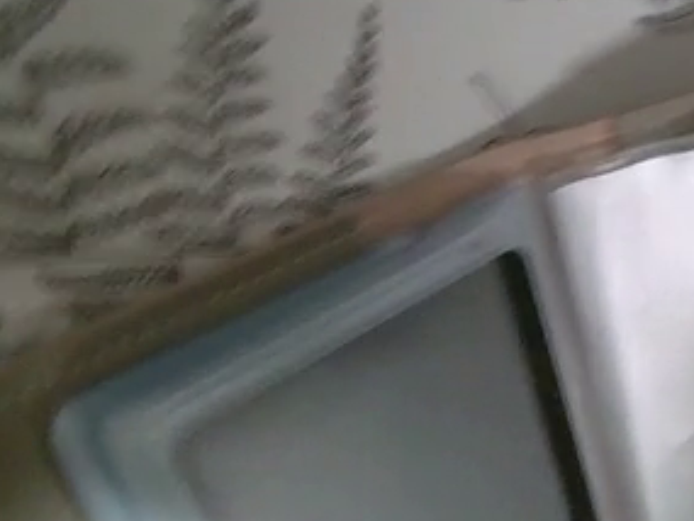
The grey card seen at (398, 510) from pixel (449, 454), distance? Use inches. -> 0.4 in
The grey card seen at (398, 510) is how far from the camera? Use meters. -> 0.132 m
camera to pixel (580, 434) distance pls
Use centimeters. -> 14.5 cm
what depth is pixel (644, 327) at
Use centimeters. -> 14.8 cm
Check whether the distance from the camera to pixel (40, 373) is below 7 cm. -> No
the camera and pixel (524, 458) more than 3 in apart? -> Yes
